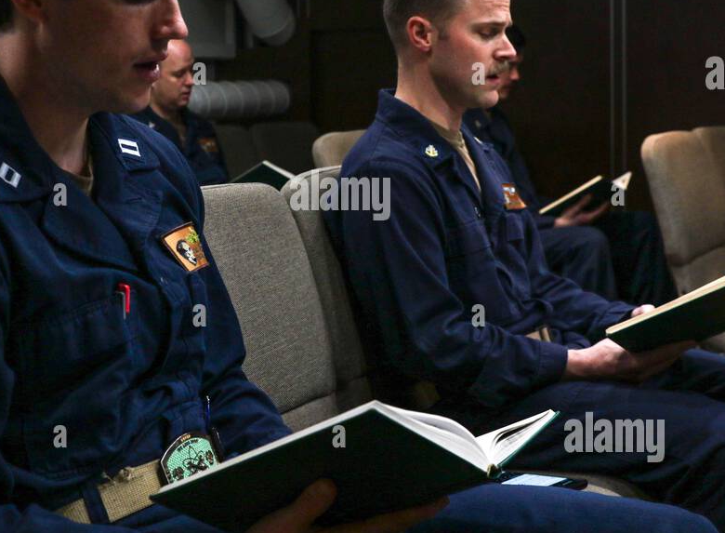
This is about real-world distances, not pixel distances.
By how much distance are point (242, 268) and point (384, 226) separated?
34cm

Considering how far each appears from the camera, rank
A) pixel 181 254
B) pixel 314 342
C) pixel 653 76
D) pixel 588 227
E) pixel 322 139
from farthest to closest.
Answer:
1. pixel 653 76
2. pixel 588 227
3. pixel 322 139
4. pixel 314 342
5. pixel 181 254

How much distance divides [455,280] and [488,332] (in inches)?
5.8

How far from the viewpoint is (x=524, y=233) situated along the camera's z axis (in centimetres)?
262

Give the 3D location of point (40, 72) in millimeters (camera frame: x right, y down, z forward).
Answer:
(-344, -208, 1284)

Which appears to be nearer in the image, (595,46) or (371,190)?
(371,190)

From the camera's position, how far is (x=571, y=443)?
2183mm

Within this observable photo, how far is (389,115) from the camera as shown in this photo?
2.40 metres

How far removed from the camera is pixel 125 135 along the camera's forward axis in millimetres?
1442

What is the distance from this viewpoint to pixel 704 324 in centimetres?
217

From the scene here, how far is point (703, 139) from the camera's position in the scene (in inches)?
164

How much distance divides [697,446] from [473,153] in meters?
0.75

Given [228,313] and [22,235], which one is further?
[228,313]

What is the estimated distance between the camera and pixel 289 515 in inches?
45.0

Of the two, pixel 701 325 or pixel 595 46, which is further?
pixel 595 46

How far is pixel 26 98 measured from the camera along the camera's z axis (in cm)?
129

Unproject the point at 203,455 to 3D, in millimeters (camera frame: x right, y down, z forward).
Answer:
(-180, 213, 1372)

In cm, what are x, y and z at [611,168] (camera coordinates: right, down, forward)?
(125, -49, 611)

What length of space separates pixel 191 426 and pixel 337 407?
797mm

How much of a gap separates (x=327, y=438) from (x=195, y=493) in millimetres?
139

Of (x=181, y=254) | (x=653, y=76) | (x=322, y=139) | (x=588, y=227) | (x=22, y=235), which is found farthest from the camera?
(x=653, y=76)

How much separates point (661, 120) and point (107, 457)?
513 centimetres

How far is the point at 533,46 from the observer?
617 centimetres
